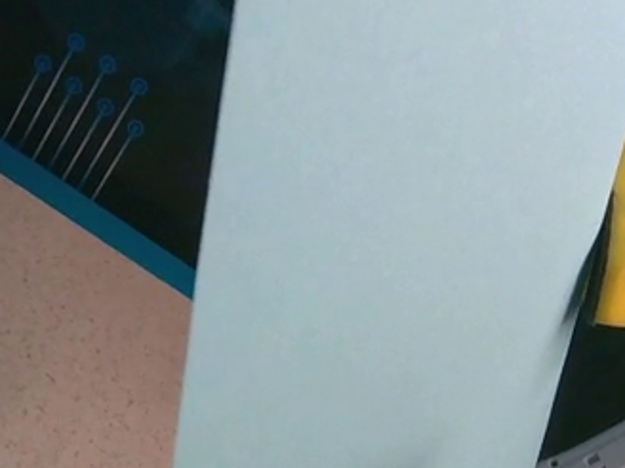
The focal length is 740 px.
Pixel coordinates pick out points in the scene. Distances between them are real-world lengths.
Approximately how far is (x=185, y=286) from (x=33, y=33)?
29.5 cm

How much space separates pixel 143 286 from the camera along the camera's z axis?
716 millimetres

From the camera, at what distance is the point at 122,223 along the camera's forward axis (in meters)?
0.803

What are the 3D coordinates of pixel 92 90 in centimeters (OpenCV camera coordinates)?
(-22.2, -14.5, 75.7)

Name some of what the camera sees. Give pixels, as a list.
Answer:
- paper (433, 147)

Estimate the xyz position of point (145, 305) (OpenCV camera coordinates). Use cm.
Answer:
(-15.6, 6.7, 69.6)

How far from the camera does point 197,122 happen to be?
756 mm

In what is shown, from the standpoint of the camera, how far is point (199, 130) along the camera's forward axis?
29.90 inches

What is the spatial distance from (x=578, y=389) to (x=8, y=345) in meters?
0.596

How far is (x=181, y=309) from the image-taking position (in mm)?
727

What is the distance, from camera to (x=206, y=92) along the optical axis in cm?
74.3

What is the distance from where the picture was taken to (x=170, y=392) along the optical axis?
2.039 ft

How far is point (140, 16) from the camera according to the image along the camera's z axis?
0.724m
